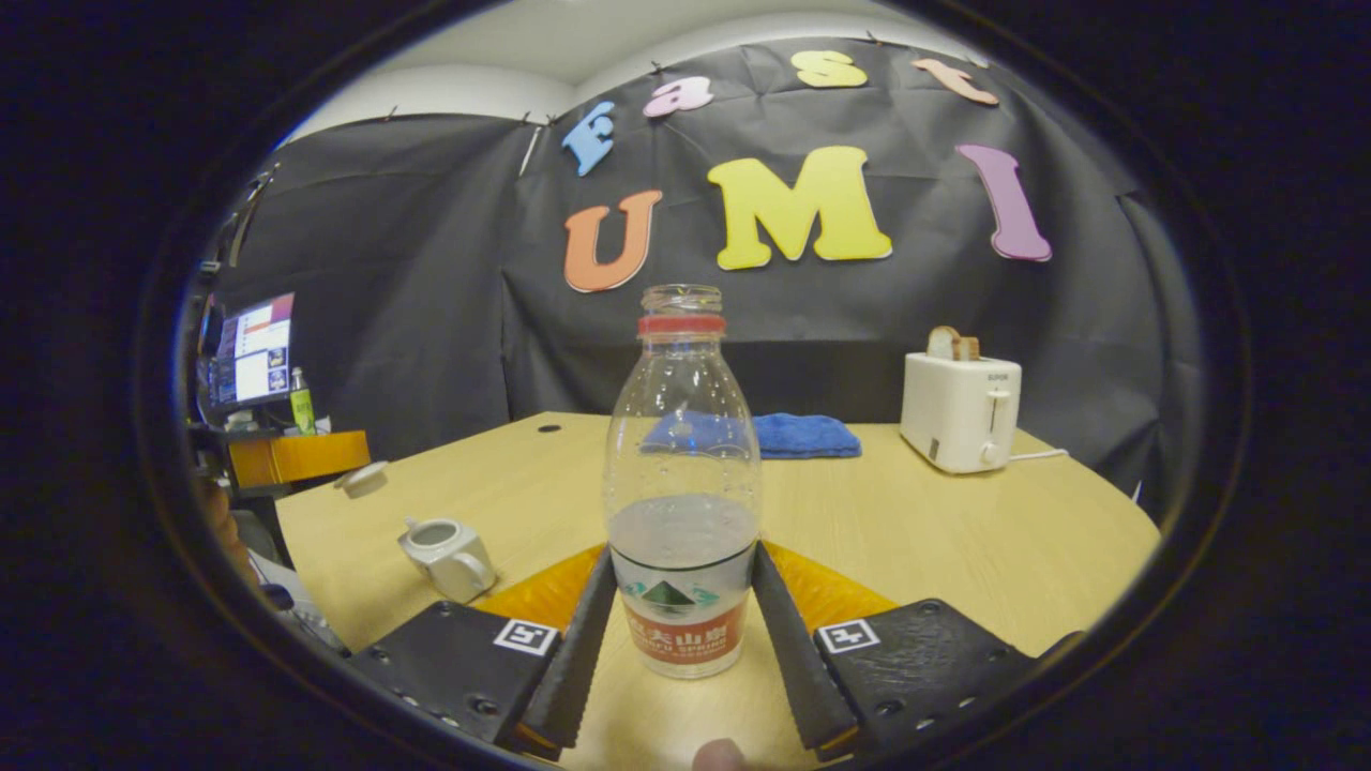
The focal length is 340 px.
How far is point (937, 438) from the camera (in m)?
0.391
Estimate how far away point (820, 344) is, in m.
0.626
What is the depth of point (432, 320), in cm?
87.5
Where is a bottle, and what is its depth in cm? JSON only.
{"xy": [682, 458], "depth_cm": 10.5}
